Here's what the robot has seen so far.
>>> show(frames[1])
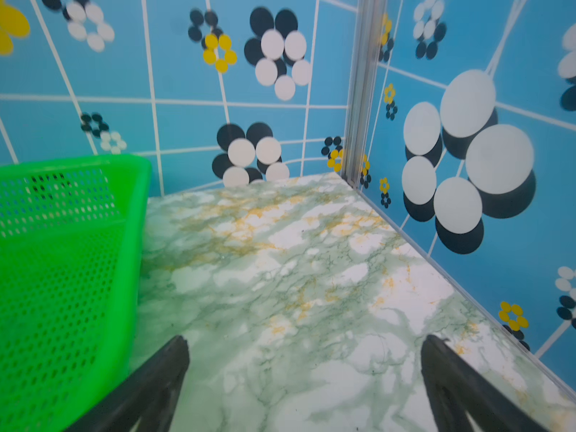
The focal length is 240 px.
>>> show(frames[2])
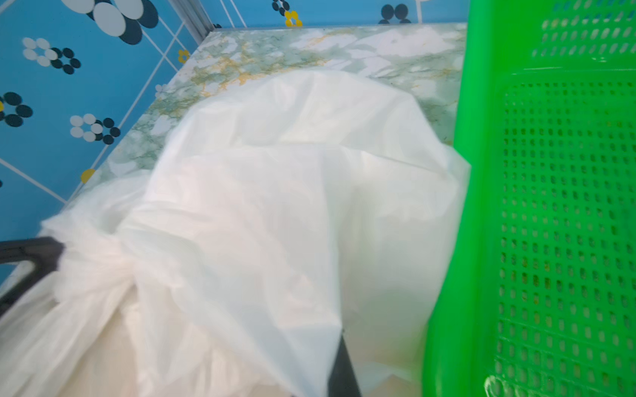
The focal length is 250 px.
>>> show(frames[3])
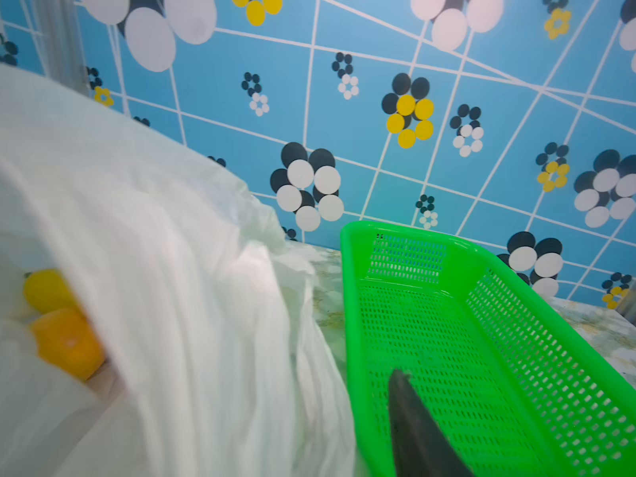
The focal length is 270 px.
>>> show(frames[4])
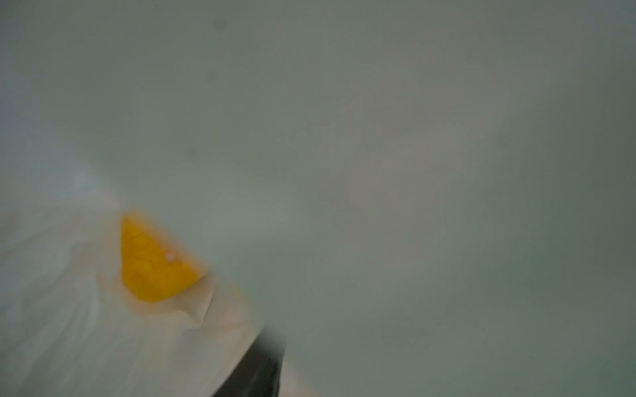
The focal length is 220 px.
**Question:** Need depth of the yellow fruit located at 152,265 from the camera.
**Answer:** The camera is separated from the yellow fruit located at 152,265 by 158 mm.

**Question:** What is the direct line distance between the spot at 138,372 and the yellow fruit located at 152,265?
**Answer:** Straight-line distance, the spot at 138,372 to the yellow fruit located at 152,265: 68 mm.

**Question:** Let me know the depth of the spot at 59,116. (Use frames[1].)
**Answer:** The spot at 59,116 is at a depth of 402 mm.

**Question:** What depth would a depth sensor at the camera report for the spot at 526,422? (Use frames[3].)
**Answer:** The camera is separated from the spot at 526,422 by 286 mm.

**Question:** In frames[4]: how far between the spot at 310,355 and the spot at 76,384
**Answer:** Going straight from the spot at 310,355 to the spot at 76,384 covers 155 mm.

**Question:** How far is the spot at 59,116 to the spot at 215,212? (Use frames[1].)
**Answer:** The real-world distance between the spot at 59,116 and the spot at 215,212 is approximately 277 mm.

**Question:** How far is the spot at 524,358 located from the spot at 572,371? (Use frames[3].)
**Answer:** The 3D distance between the spot at 524,358 and the spot at 572,371 comes to 58 mm.

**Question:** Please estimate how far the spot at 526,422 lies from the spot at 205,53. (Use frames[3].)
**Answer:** From the spot at 526,422 to the spot at 205,53 it is 697 mm.

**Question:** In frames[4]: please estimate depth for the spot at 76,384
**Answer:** The spot at 76,384 sits 148 mm from the camera.

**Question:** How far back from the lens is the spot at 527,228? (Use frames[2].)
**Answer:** The camera is separated from the spot at 527,228 by 197 mm.

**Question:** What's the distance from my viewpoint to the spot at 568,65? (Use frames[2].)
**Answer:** The range from the camera to the spot at 568,65 is 241 mm.

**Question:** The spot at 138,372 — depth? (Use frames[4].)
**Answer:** The distance between the lens and the spot at 138,372 is 154 mm.

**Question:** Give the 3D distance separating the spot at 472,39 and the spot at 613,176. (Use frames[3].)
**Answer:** The direct distance between the spot at 472,39 and the spot at 613,176 works out to 356 mm.

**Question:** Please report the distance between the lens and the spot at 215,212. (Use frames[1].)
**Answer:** The estimated depth of the spot at 215,212 from the camera is 420 mm.

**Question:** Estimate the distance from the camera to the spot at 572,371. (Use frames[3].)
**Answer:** The spot at 572,371 lies at roughly 264 mm from the camera.

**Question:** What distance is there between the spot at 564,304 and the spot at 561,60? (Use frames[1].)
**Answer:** As the crow flies, the spot at 564,304 to the spot at 561,60 is 228 mm.

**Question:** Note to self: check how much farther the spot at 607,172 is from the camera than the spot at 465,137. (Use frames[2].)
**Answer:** The depth offset of the spot at 607,172 relative to the spot at 465,137 is 53 mm.

